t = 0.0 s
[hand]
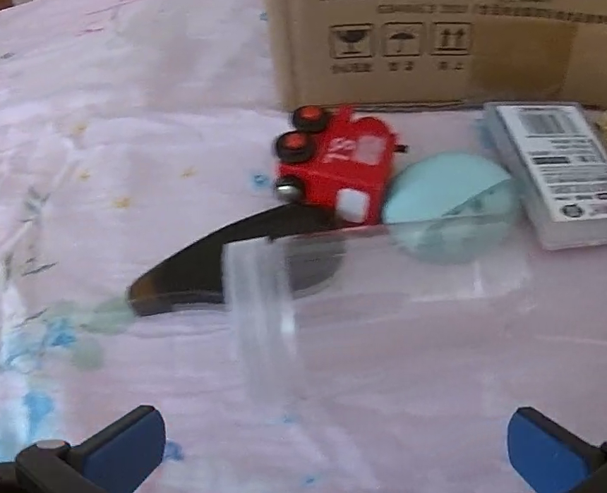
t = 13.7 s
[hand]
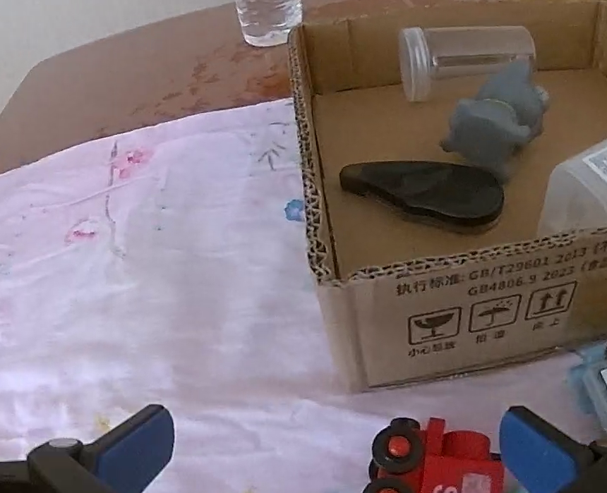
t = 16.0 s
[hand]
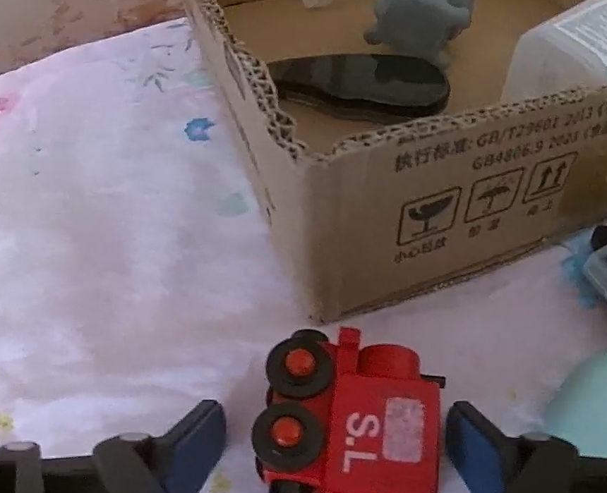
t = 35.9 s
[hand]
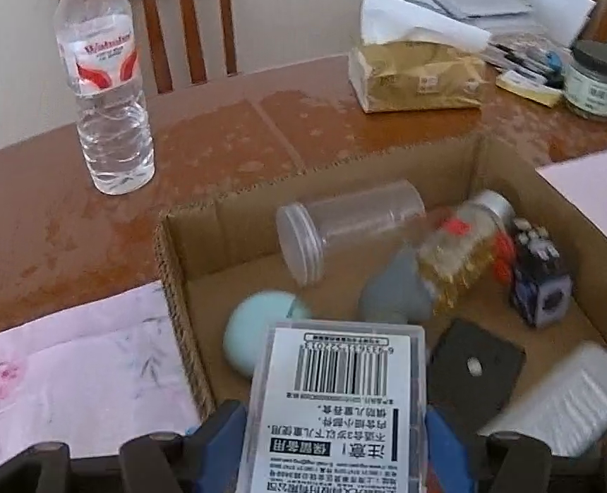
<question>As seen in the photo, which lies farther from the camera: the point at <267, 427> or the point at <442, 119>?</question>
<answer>Of the point at <267, 427> and the point at <442, 119>, the one sitting further away is the point at <442, 119>.</answer>
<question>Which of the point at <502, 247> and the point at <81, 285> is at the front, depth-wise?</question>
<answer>Comparing the point at <502, 247> and the point at <81, 285>, the smaller distance from the camera belongs to the point at <502, 247>.</answer>
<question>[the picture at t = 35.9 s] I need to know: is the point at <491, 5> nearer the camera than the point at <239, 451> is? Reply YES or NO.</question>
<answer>NO</answer>
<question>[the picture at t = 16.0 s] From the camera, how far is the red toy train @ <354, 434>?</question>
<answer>Seen from the camera, the red toy train @ <354, 434> lies at a depth of 127 millimetres.</answer>
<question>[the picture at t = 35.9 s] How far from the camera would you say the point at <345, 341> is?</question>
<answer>The camera sees the point at <345, 341> at a depth of 161 millimetres.</answer>
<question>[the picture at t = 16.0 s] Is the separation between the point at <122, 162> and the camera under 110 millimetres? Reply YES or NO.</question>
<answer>NO</answer>
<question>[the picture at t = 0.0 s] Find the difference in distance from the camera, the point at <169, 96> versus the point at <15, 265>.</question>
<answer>The point at <169, 96> sits deeper in the scene than the point at <15, 265>, by 72 millimetres.</answer>
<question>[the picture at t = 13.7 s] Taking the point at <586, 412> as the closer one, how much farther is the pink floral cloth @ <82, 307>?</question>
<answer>The pink floral cloth @ <82, 307> is farther from the camera than the point at <586, 412> by 85 millimetres.</answer>
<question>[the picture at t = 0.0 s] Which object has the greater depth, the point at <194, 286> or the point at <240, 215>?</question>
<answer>Seen from the camera, of the point at <194, 286> and the point at <240, 215> the further one is the point at <240, 215>.</answer>
